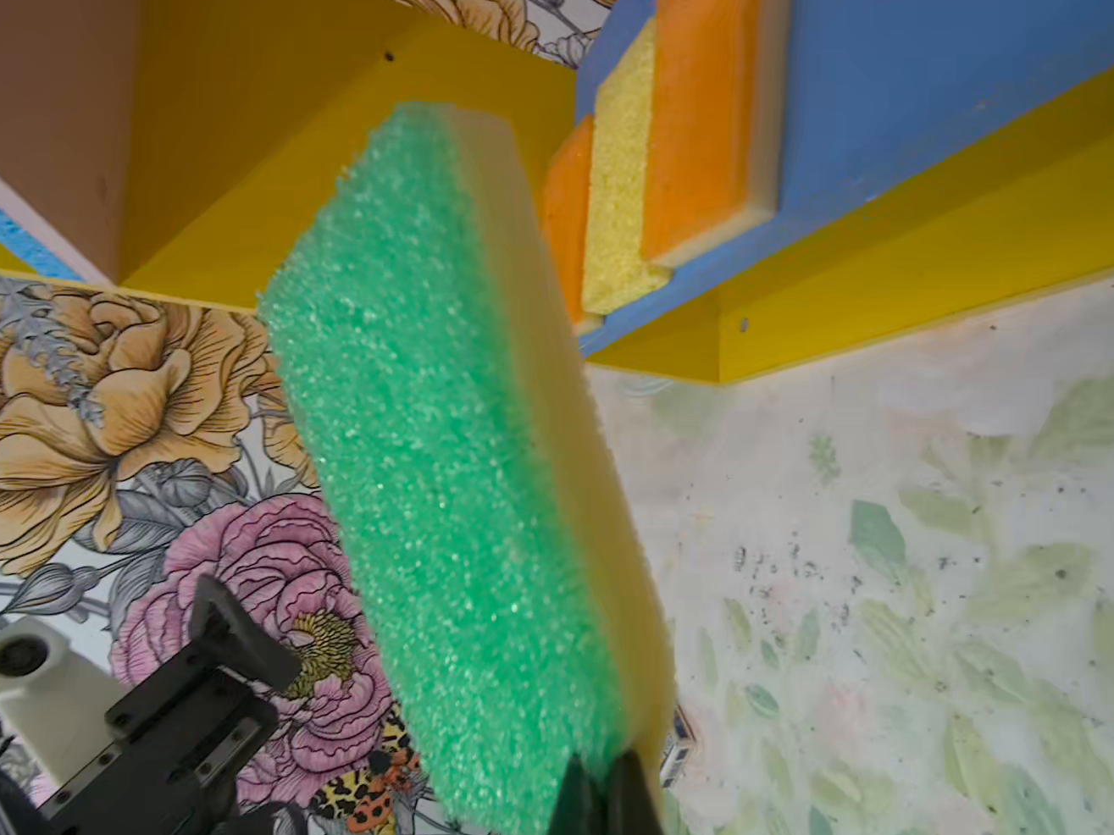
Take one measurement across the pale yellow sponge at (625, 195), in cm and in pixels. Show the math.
True span ≈ 12.6 cm
Edges: (625, 52), (625, 304)
Apparent span = 304 - 52 = 252 px
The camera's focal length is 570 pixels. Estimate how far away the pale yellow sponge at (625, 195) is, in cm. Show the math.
Depth = focal length × true span / apparent span = 570 × 12.6 / 252 = 28.5 cm
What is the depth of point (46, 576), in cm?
58.0
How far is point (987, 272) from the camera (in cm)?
26.7
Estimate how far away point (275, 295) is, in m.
0.127
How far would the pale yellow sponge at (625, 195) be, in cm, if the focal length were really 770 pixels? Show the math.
Depth = focal length × true span / apparent span = 770 × 12.6 / 252 = 38.5 cm
